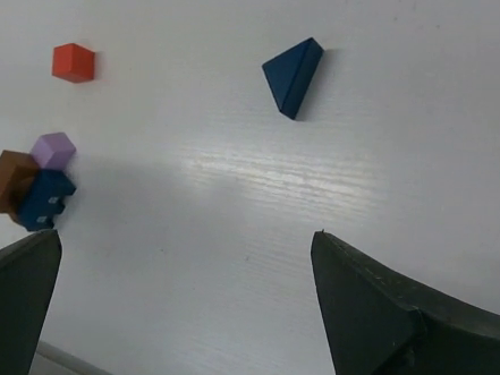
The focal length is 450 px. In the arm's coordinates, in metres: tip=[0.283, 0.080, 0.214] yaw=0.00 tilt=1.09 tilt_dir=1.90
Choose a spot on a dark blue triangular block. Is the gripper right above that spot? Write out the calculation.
Dark blue triangular block: at (289, 71)
Where the gripper would land: (339, 241)
Offset right in the image ~ -0.022 m
Offset up in the image ~ 0.119 m
Image right, in the arm's axes = (cos(yaw), sin(yaw)) = (cos(0.00), sin(0.00)) = (1.000, 0.000)
Image up, in the arm's axes = (-sin(yaw), cos(yaw)) = (0.000, 1.000)
Move = offset right * image right + offset up * image up = -0.022 * (1.000, 0.000) + 0.119 * (0.000, 1.000) = (-0.022, 0.119) m
Goal = tip + move = (0.283, 0.080) + (-0.022, 0.119) = (0.261, 0.199) m
Length of the move = sqrt((-0.022)**2 + 0.119**2) = 0.121 m
Lined up (within 0.02 m)? 0.121 >= 0.02, so no
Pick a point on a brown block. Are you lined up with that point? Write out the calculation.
Brown block: at (13, 176)
Where the gripper would land: (339, 241)
Offset right in the image ~ -0.295 m
Offset up in the image ~ 0.062 m
Image right, in the arm's axes = (cos(yaw), sin(yaw)) = (cos(0.00), sin(0.00)) = (1.000, 0.000)
Image up, in the arm's axes = (-sin(yaw), cos(yaw)) = (0.000, 1.000)
Move = offset right * image right + offset up * image up = -0.295 * (1.000, 0.000) + 0.062 * (0.000, 1.000) = (-0.295, 0.062) m
Goal = tip + move = (0.283, 0.080) + (-0.295, 0.062) = (-0.012, 0.142) m
Length of the move = sqrt((-0.295)**2 + 0.062**2) = 0.301 m
Lined up (within 0.02 m)? 0.301 >= 0.02, so no
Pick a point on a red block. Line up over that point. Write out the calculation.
Red block: at (73, 62)
Where the gripper would land: (339, 241)
Offset right in the image ~ -0.240 m
Offset up in the image ~ 0.172 m
Image right, in the arm's axes = (cos(yaw), sin(yaw)) = (cos(0.00), sin(0.00)) = (1.000, 0.000)
Image up, in the arm's axes = (-sin(yaw), cos(yaw)) = (0.000, 1.000)
Move = offset right * image right + offset up * image up = -0.240 * (1.000, 0.000) + 0.172 * (0.000, 1.000) = (-0.240, 0.172) m
Goal = tip + move = (0.283, 0.080) + (-0.240, 0.172) = (0.043, 0.252) m
Length of the move = sqrt((-0.240)**2 + 0.172**2) = 0.295 m
Lined up before the move (within 0.02 m)? 0.295 >= 0.02, so no
